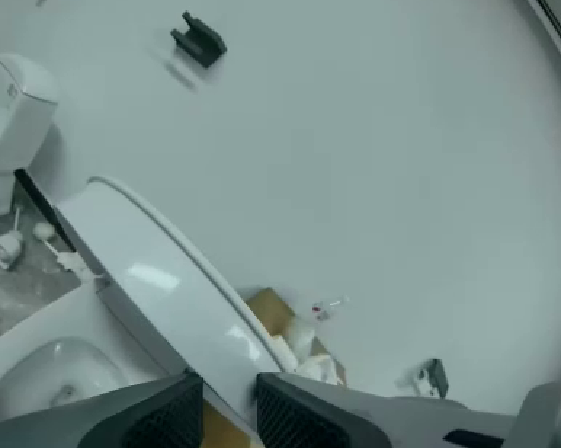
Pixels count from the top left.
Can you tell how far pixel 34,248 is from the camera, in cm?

Somewhere near 60.2 cm.

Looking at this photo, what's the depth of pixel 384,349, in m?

0.909 m.

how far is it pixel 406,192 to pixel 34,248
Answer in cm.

It comes to 154.1 cm.

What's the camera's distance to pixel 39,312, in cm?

Roughly 22.6 cm from the viewpoint.

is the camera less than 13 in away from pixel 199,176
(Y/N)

N.

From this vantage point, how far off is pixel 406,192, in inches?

I'd say 30.6 in.

